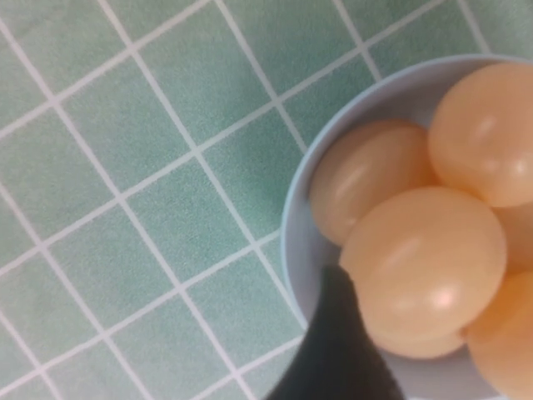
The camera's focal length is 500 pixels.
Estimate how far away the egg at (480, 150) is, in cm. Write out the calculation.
True span ≈ 3.7 cm
Edges: (480, 69), (480, 197)
Span in the image = 197 - 69 = 128 px
Distance from the camera = focal length * true span / span in the image = 500 * 3.7 / 128 = 14.5 cm
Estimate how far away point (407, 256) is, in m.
0.142
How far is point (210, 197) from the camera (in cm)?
21.7
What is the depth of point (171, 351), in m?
0.231
